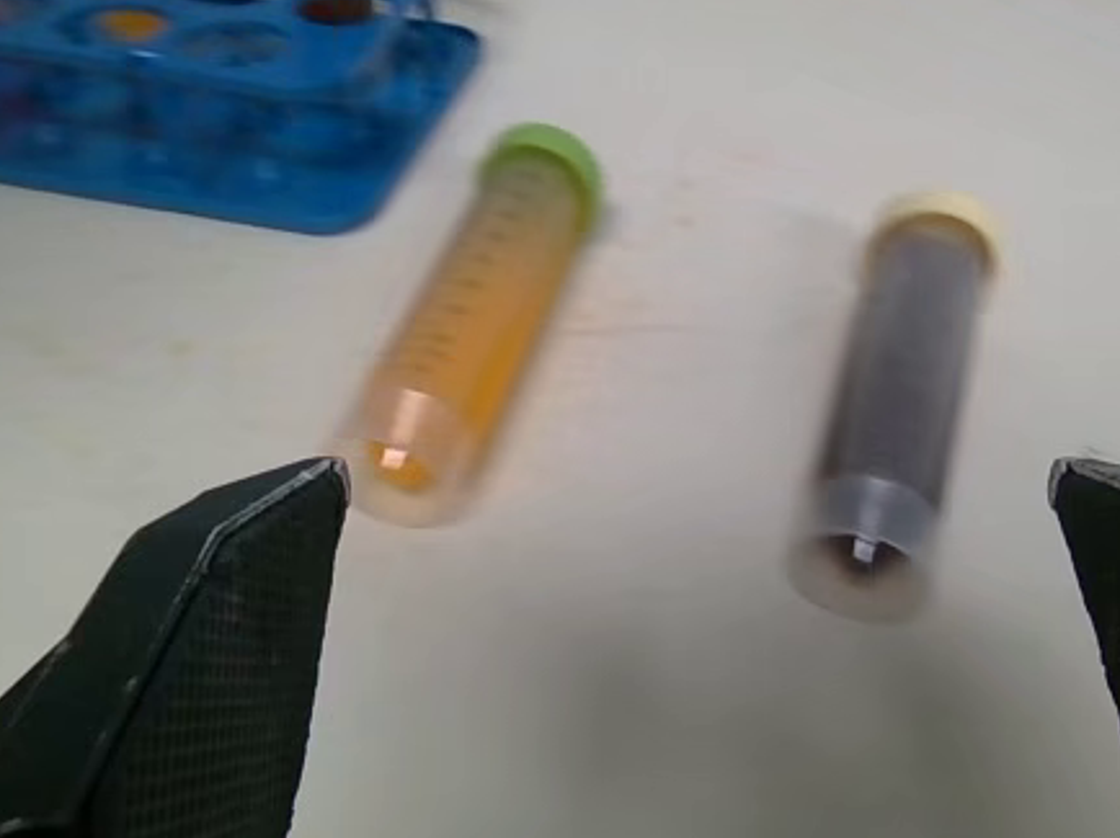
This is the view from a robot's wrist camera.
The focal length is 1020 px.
Operator: To grasp the yellow tube @ (434, 400), what opening width is needed? (Unit: cm) No need to be exact.
Robot: 3 centimetres
